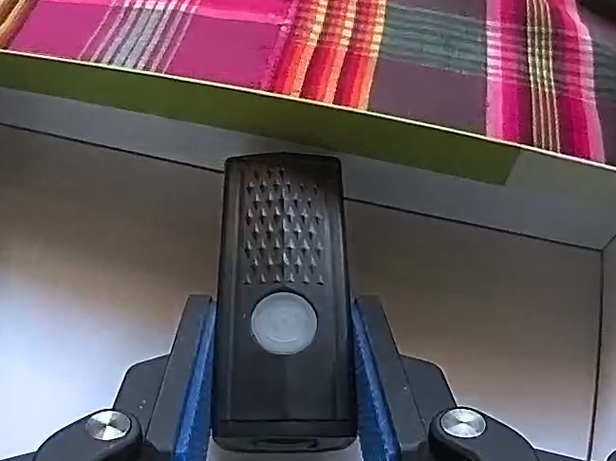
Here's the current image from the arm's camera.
> Checking: how far is the round button at [283, 324] from my camera right now? Give it in cm. No need to be exact. Return JSON.
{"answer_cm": 11}
